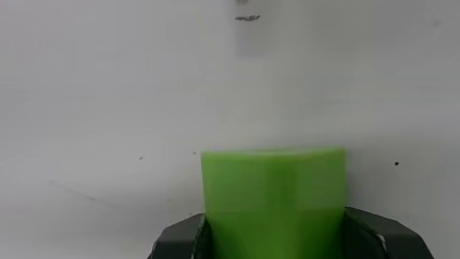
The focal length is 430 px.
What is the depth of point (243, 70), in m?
0.10
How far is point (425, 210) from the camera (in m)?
0.10
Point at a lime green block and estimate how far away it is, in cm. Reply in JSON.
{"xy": [274, 202], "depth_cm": 8.0}
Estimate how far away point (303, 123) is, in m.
0.10
